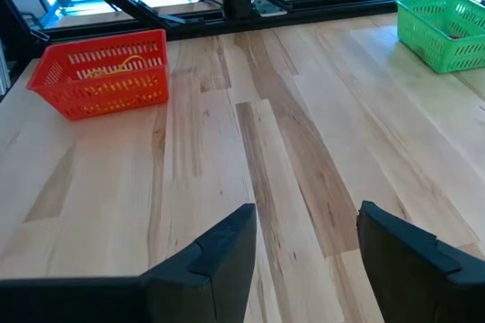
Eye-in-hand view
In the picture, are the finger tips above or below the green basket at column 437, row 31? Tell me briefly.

The finger tips appear below the green basket at column 437, row 31 in the picture.

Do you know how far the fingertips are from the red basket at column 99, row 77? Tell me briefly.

Roughly 13.3 inches.

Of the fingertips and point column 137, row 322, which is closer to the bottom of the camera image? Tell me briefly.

Point column 137, row 322 is nearer the bottom of the camera image than the fingertips.

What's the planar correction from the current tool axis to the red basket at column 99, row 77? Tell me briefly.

Shift 8.7 inches to the left and 1.2 inches up.

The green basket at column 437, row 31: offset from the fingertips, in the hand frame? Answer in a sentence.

Head 7.8 inches to the right, 3.3 inches up and 13.3 inches forward.

